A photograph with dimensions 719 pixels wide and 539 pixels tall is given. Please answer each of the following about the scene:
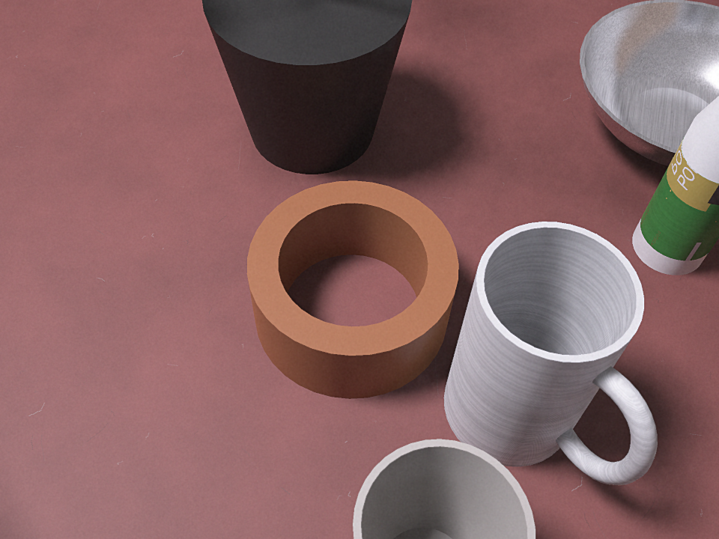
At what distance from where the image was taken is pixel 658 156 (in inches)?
18.10

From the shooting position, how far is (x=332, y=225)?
0.43 m

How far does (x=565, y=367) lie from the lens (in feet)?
0.96

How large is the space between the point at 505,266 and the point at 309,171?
7.08 inches

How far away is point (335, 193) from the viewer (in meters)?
0.42

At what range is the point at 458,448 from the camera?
0.30 metres

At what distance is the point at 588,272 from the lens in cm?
33.8

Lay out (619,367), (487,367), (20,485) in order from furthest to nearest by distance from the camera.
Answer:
1. (619,367)
2. (20,485)
3. (487,367)

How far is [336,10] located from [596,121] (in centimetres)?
20.4

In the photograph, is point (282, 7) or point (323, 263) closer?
point (282, 7)

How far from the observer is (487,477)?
307mm

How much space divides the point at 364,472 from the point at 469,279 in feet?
0.43

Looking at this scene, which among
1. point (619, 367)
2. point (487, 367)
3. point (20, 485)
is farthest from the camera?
point (619, 367)

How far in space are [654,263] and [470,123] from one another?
15.1 cm

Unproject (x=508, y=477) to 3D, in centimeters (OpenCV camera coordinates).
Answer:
(5.7, 8.0, 29.7)

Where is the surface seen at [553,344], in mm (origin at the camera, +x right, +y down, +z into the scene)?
(99, 38, 393)

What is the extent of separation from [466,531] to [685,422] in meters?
0.14

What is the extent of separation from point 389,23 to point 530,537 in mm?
266

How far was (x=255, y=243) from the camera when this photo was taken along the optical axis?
0.40 m

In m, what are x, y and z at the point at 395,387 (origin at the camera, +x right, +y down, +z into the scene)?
(0.019, 0.061, 0.402)

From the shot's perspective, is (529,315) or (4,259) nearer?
(529,315)

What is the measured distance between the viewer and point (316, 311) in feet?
1.41
